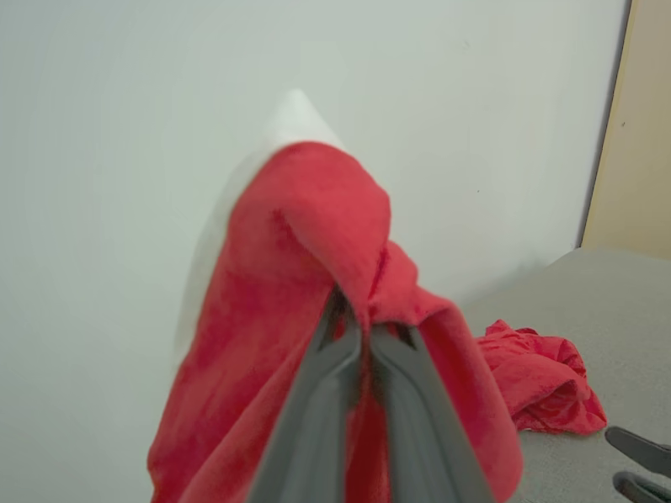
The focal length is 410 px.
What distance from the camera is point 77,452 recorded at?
1.584 ft

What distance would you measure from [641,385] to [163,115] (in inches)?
28.45

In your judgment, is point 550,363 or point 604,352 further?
point 604,352

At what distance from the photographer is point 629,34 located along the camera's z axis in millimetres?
1374

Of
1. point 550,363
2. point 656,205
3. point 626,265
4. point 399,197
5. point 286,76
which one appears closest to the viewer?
point 550,363

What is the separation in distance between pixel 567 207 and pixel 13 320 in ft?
5.303

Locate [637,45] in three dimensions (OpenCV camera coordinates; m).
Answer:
(1.059, -0.724, 1.362)

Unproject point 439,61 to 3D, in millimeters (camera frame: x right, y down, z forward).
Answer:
(196, -360, 768)

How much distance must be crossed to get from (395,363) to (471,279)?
104.3 cm

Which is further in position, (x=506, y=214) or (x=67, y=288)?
(x=506, y=214)

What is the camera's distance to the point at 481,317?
755 mm

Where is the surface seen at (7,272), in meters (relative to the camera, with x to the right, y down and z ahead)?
(-0.315, 0.021, 0.401)

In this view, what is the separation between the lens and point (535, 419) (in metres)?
0.496

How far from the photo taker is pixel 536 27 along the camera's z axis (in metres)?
0.995

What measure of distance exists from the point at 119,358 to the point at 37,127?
0.872 ft

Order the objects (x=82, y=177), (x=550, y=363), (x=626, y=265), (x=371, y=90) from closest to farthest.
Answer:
(x=82, y=177)
(x=550, y=363)
(x=371, y=90)
(x=626, y=265)

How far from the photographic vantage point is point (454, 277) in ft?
3.269

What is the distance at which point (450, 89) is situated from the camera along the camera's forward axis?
2.660ft

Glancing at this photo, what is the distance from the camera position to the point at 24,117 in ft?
1.262

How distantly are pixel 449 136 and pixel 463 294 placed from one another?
41.6cm

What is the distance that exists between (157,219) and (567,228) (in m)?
1.506

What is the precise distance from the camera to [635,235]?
150.0 cm

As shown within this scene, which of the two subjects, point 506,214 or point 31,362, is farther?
point 506,214
